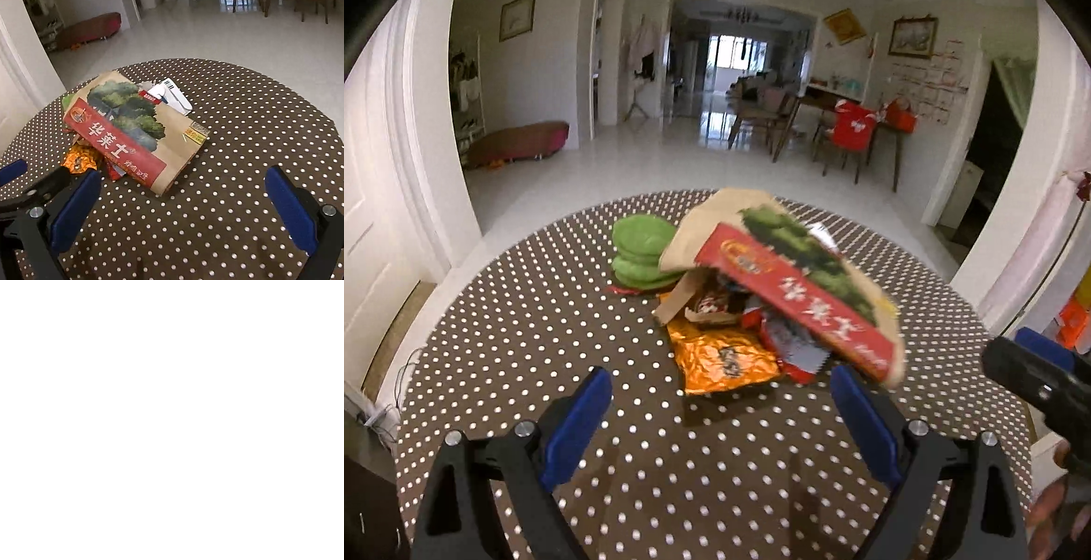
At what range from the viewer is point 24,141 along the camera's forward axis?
0.340 m

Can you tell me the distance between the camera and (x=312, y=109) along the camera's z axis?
0.233 m

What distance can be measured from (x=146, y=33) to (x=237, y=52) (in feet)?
4.919

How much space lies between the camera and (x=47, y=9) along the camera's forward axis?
285.1 cm

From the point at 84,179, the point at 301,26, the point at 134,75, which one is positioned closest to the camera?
the point at 84,179

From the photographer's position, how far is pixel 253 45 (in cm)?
180.5

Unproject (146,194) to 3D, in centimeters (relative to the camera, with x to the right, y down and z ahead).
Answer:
(-2.9, 6.1, 22.3)

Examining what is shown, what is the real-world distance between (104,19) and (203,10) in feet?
5.399

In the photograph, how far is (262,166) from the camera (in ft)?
0.679

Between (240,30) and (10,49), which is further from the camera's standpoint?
(240,30)

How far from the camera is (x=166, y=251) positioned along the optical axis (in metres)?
0.179

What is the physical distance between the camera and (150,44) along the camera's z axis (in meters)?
2.317

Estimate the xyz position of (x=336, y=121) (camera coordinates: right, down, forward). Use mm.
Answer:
(1055, -76, 1014)

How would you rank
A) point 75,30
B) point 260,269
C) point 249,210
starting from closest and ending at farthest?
point 260,269, point 249,210, point 75,30

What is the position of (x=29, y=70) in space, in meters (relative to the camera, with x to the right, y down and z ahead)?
(-1.267, -0.549, 1.413)

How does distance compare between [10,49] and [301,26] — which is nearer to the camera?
[10,49]

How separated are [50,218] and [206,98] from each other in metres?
0.261

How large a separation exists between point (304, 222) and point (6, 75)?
6.546 feet

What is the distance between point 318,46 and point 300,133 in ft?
6.987

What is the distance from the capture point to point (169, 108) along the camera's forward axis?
245mm

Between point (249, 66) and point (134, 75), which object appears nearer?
point (134, 75)

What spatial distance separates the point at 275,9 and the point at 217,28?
1221 mm

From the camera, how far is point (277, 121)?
0.237 meters
